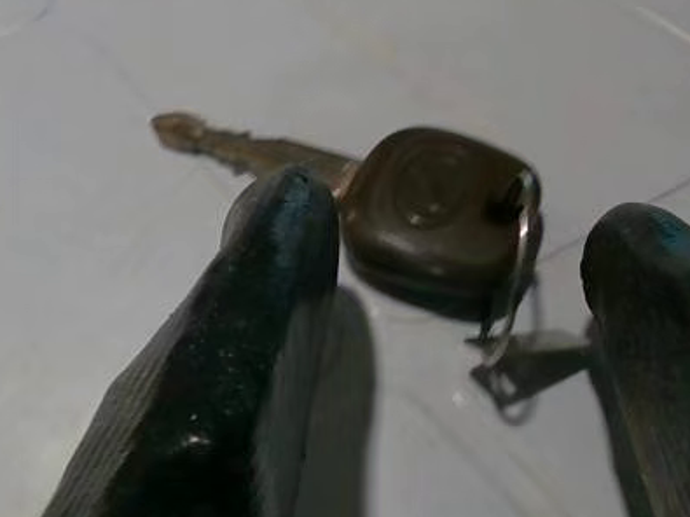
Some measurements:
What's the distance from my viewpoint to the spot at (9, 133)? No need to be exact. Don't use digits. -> fourteen centimetres
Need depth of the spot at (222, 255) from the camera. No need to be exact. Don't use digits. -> eight centimetres
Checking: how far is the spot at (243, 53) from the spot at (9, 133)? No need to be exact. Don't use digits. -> five centimetres
